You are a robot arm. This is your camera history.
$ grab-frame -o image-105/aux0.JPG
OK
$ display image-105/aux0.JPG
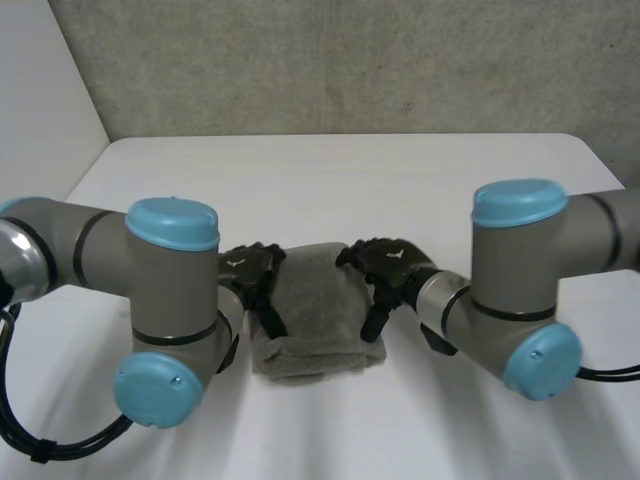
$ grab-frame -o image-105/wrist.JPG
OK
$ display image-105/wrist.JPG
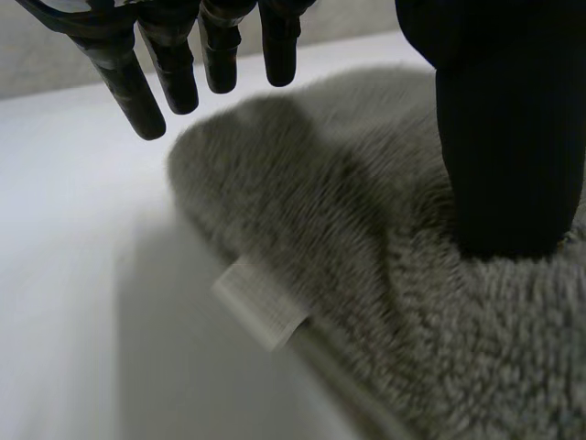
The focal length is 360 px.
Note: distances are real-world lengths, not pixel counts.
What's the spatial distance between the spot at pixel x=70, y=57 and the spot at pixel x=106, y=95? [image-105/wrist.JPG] Around 92 mm.
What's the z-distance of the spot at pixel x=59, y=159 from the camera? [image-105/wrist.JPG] Estimated at 419 mm.
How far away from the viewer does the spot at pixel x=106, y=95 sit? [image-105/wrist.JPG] Close to 538 mm.
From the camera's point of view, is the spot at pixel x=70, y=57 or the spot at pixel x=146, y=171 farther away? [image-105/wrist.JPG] The spot at pixel x=70, y=57 is the more distant one.
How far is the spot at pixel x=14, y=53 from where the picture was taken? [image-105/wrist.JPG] I'd estimate 525 mm.
